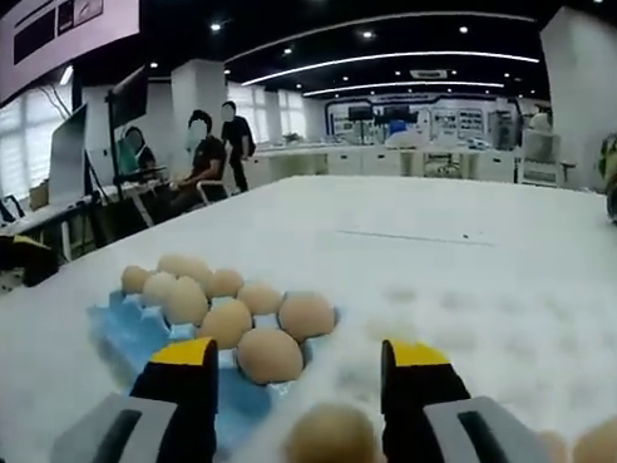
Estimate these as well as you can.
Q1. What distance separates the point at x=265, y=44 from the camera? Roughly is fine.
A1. About 12 ft

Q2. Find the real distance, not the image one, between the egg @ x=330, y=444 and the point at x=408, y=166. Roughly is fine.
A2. About 9 ft

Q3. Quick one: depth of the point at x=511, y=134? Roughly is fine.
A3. About 8 ft

